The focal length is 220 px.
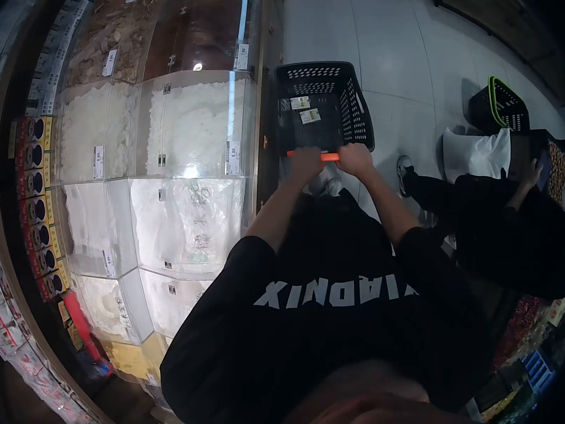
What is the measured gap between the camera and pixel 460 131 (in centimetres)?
122.0

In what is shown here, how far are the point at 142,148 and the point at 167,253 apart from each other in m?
0.388

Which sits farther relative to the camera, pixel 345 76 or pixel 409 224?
pixel 345 76

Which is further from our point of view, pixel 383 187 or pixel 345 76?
pixel 345 76

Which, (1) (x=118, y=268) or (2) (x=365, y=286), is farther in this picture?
(1) (x=118, y=268)

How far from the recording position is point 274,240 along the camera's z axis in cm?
41.4

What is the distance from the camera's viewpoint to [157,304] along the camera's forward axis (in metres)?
0.723

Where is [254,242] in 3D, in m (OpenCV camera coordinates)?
(-0.051, 0.056, 0.390)

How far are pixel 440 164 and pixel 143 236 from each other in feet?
6.048

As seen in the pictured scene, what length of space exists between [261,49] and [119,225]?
83.0 centimetres

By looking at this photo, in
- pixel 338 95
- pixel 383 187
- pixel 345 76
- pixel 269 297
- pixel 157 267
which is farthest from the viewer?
pixel 338 95

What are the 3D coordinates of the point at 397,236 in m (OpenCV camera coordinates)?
(0.242, 0.051, 0.411)

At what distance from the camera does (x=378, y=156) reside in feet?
4.579

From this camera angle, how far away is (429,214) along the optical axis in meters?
1.388

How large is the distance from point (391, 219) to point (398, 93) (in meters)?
1.378

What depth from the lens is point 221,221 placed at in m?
0.635

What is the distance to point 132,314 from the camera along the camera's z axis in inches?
23.76

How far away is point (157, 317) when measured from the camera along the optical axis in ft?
2.450

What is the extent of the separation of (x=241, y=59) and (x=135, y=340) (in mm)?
1105

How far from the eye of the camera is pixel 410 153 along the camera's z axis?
1.335 meters

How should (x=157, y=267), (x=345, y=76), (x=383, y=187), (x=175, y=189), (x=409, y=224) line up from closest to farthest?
(x=409, y=224), (x=383, y=187), (x=175, y=189), (x=157, y=267), (x=345, y=76)

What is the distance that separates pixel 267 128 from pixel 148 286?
83.5cm

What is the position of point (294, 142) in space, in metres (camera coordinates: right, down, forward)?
(0.082, -0.437, 1.322)
